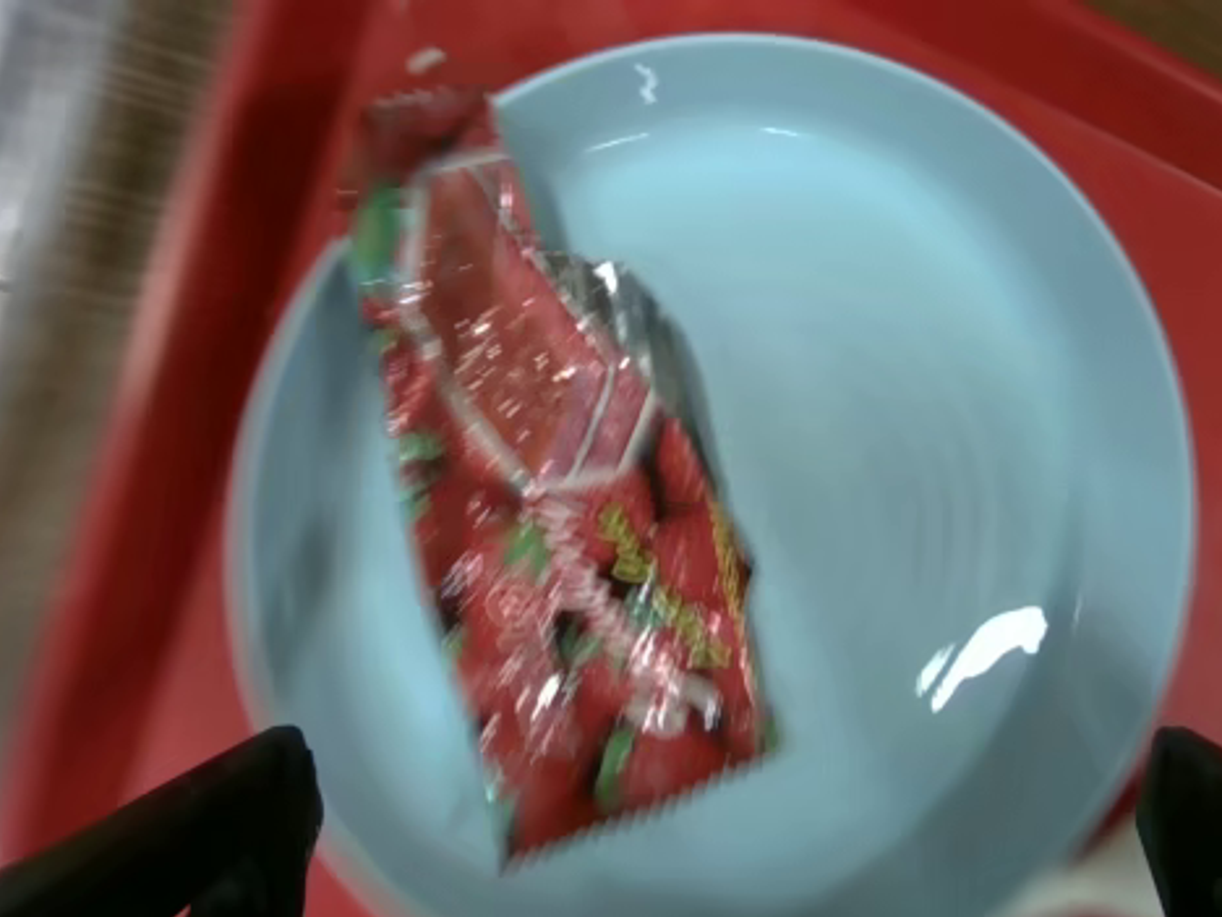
Hit the small light-blue dish at (886, 273) sideways toward the farthest side edge of the frame. Which way is that, right or left? Left.
If the image is split into two equal columns numbered 0 and 1 from the left, which holds the small light-blue dish at (886, 273), column 0 or column 1? Column 1.
